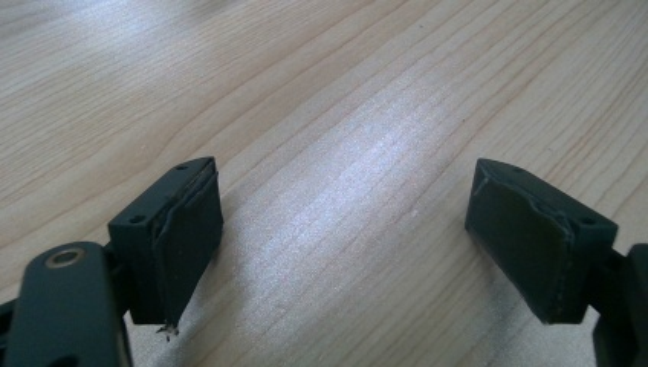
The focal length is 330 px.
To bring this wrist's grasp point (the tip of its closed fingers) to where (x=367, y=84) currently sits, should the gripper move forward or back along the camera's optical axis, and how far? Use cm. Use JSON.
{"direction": "forward", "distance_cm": 2.1}

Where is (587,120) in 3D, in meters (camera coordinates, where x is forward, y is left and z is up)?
(0.124, -0.099, 0.024)

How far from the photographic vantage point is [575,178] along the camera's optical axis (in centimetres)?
11.3

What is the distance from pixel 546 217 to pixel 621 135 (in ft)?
0.312

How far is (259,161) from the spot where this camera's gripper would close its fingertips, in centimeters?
2.8

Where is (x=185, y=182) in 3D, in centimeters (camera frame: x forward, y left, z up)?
(7.6, 3.2, 0.0)

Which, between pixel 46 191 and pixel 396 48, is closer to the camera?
pixel 46 191

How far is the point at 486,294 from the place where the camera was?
9.7cm

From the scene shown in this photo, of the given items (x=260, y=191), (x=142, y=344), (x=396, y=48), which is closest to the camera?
(x=142, y=344)

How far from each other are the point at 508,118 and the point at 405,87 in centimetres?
4.0

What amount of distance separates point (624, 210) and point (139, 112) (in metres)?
0.171

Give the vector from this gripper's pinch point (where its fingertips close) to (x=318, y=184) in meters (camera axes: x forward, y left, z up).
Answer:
(0.003, 0.007, -0.005)

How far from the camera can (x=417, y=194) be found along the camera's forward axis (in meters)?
0.110

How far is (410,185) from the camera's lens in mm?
111

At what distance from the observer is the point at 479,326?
94mm

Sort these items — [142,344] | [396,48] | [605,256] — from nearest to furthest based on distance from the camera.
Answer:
[605,256], [142,344], [396,48]

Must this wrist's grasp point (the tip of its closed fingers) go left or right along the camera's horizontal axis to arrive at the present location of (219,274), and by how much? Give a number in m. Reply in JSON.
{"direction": "left", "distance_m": 0.036}

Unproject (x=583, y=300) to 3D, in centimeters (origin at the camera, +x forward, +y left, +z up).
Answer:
(5.9, -4.7, -2.1)

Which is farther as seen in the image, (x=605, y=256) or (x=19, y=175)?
(x=19, y=175)

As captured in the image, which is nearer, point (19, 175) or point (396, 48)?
point (19, 175)

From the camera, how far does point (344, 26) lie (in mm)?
142

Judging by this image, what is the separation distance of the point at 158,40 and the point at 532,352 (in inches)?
6.74

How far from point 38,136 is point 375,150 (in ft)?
0.389

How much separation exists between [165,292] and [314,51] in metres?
0.107

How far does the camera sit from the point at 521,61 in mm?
135

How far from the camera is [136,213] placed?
6.4cm

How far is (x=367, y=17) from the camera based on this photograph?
14.4cm
